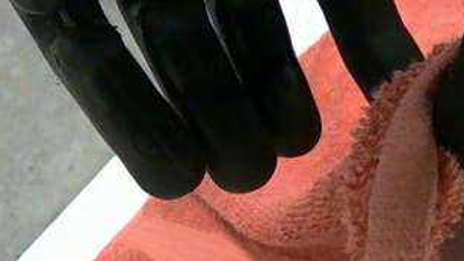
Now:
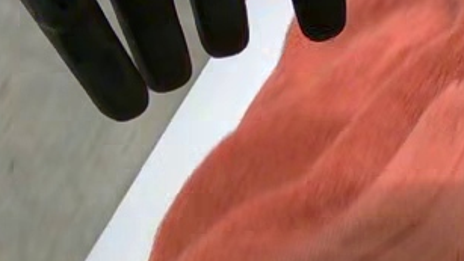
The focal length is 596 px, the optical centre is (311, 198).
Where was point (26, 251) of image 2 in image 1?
out of view
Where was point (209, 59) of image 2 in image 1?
hidden
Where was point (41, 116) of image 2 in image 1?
out of view
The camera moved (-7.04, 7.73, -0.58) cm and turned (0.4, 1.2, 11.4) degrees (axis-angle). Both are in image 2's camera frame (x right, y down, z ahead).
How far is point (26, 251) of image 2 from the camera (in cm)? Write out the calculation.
Match in image 1: out of view, so can't triangulate
Estimated depth ≈ 54.0 cm
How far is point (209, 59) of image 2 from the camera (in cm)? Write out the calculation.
Match in image 1: hidden, so can't triangulate
Estimated depth ≈ 63.4 cm
